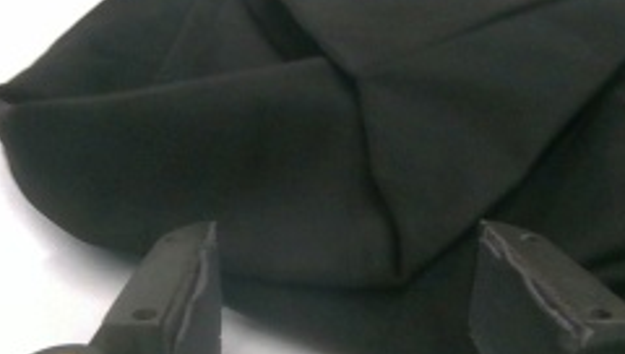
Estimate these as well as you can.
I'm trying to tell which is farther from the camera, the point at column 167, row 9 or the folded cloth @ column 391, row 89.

The point at column 167, row 9

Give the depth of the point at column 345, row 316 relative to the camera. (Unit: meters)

0.116 meters

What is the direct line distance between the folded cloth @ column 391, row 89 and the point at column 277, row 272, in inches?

1.9 inches

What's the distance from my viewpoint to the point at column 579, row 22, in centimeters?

14.2 centimeters

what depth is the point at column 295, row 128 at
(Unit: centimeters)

12.6 centimeters

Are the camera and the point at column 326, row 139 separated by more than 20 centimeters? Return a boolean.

False

